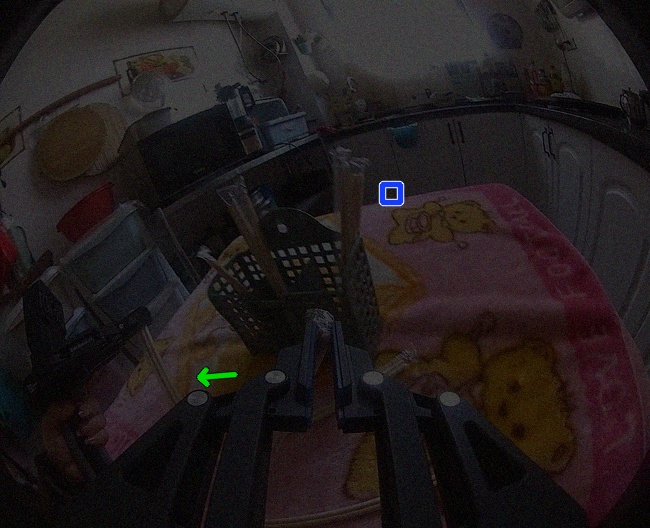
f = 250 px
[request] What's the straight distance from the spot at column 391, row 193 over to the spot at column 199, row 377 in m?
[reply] 1.530 metres
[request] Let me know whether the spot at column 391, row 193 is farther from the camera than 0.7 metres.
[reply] yep
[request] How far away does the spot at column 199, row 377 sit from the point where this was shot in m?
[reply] 0.315 metres
